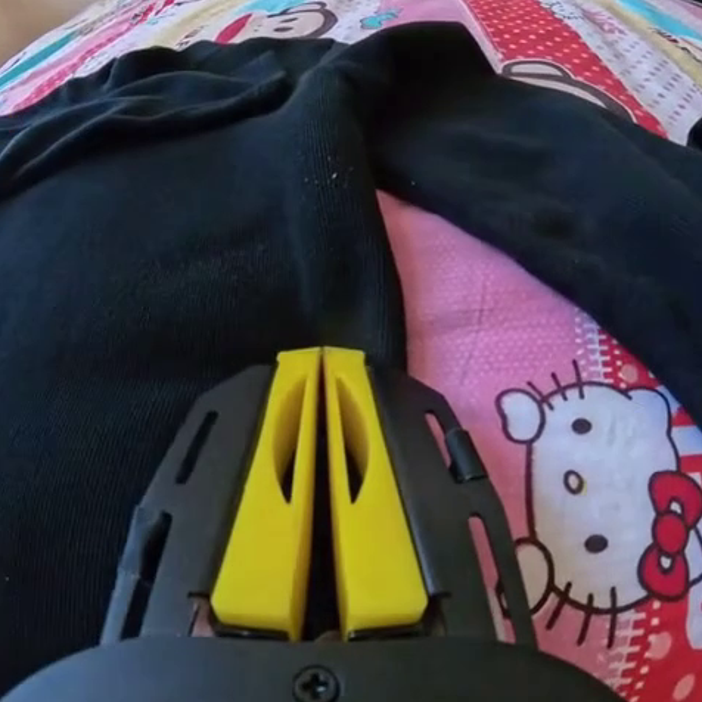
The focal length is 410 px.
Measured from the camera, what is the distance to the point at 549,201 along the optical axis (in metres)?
0.163

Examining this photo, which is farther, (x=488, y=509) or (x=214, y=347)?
(x=214, y=347)

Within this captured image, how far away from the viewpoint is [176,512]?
0.069 meters

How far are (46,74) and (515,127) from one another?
78.3 centimetres

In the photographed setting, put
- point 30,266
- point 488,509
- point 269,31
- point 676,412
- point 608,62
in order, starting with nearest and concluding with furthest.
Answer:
point 488,509 < point 676,412 < point 30,266 < point 608,62 < point 269,31

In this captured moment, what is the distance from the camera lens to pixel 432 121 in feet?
0.681

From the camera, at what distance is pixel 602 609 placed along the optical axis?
8.9 cm

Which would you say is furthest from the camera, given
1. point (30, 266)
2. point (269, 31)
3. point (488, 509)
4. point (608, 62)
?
point (269, 31)

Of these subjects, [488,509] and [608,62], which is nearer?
[488,509]

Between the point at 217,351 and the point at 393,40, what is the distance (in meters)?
0.217

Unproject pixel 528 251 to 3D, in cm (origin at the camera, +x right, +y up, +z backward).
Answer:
(7.0, 3.9, -15.4)

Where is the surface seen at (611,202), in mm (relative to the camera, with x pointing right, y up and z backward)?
(109, 61, -148)

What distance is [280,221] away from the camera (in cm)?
17.5

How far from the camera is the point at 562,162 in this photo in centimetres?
17.1

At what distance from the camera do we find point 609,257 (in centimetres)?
14.2

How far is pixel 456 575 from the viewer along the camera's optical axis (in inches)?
2.49

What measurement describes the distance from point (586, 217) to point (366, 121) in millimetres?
123

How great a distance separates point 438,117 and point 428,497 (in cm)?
21.0

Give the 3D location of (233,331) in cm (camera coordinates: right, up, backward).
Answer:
(-4.3, 0.8, -14.9)

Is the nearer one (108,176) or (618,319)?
(618,319)

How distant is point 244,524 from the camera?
69 mm

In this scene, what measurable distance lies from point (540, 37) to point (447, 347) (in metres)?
0.401

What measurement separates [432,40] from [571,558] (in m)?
0.284
